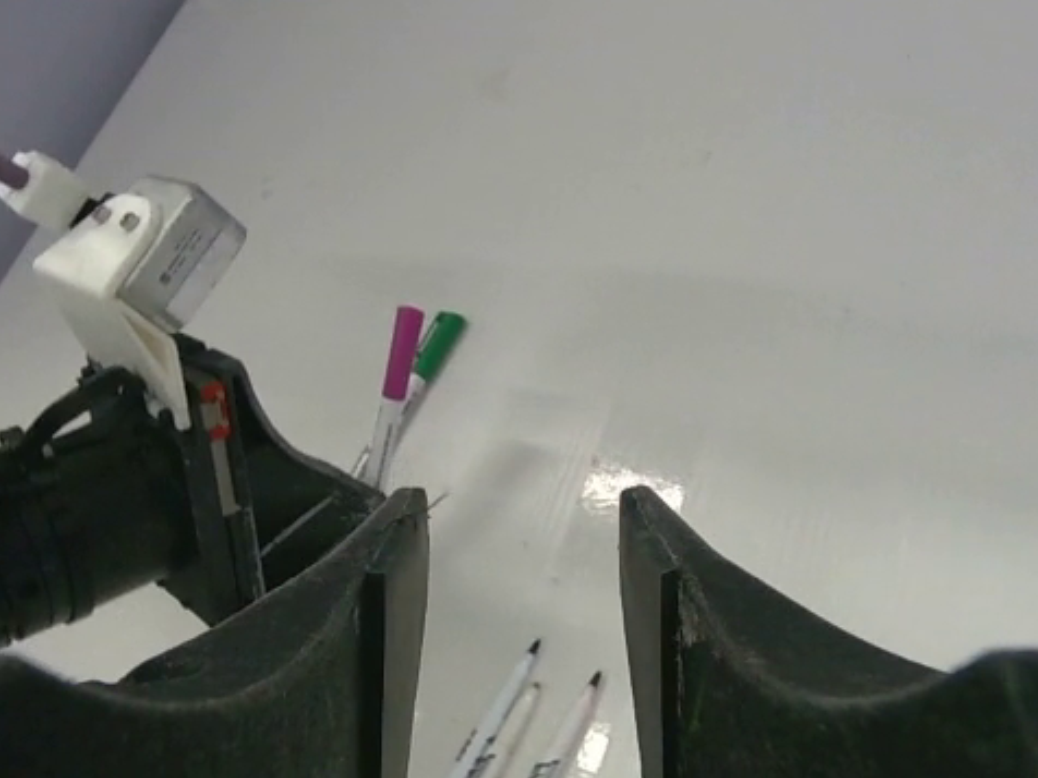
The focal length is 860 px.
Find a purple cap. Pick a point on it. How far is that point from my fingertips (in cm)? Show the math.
Where the fingertips would meet: at (522, 505), depth ≈ 15.0 cm
Purple cap: at (411, 317), depth ≈ 43.9 cm
Ahead = object depth - fingertip depth = 43.9 - 15.0 = 28.9 cm
Right of the fingertips ≈ -5.9 cm
Down from the fingertips ≈ -6.6 cm
Straight-line distance = sqrt(ahead^2 + right^2 + down^2) = sqrt(28.9^2 + (-5.9)^2 + (-6.6)^2) = 30.2 cm
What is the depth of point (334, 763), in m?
0.077
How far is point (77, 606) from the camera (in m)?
0.269
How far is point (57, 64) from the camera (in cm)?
71.1
